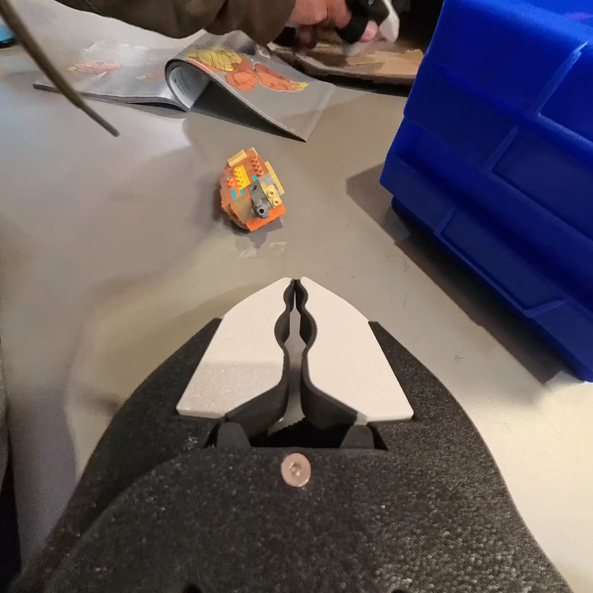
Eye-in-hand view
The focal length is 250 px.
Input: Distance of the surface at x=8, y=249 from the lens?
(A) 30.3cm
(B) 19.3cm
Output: B
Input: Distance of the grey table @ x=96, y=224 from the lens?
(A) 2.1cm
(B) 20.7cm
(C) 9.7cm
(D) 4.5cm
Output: B
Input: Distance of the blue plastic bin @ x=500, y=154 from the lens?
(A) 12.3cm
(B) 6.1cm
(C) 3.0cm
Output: A
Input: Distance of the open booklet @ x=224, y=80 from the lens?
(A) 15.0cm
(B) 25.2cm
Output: B
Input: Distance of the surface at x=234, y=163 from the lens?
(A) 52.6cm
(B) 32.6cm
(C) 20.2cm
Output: C
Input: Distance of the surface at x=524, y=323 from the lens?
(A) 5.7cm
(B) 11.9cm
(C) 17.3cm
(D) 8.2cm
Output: C
